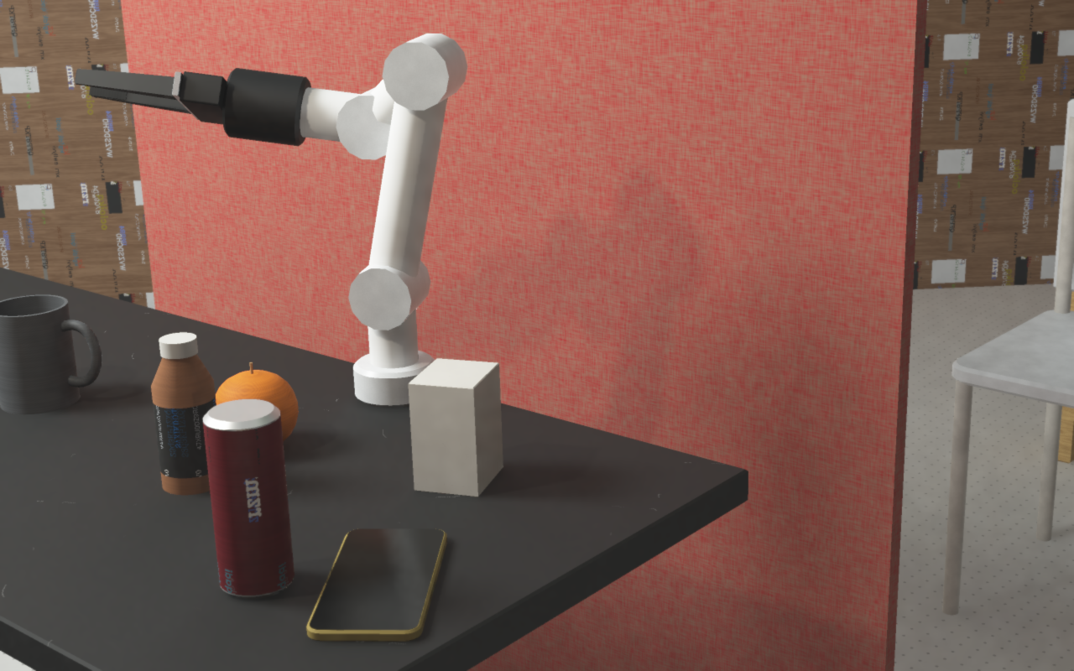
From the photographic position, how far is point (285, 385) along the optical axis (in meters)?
1.314

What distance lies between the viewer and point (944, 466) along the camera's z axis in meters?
3.249

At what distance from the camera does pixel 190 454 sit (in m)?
1.224

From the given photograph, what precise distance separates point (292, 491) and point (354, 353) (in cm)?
70.9

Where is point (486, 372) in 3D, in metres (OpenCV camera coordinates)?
(-0.041, 0.030, 1.218)

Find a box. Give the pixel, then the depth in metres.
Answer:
[456, 427], 1.199 metres

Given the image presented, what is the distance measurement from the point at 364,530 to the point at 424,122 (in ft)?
1.301

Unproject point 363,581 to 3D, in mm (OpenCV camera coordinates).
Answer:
(-123, 174, 1059)

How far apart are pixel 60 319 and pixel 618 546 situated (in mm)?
622

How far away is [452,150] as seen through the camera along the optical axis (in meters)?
1.729

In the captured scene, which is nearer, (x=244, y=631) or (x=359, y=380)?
(x=244, y=631)

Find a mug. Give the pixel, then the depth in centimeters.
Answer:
[41,355], 141.7 centimeters

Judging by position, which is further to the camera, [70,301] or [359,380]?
[70,301]

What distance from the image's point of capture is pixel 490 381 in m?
1.223

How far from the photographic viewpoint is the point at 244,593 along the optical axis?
3.445 feet

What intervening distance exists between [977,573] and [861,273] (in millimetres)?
1525

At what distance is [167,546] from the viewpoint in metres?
1.142

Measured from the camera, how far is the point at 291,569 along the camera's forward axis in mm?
1068

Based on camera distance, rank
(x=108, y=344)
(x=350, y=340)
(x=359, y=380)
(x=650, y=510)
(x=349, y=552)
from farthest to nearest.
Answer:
(x=350, y=340)
(x=108, y=344)
(x=359, y=380)
(x=650, y=510)
(x=349, y=552)
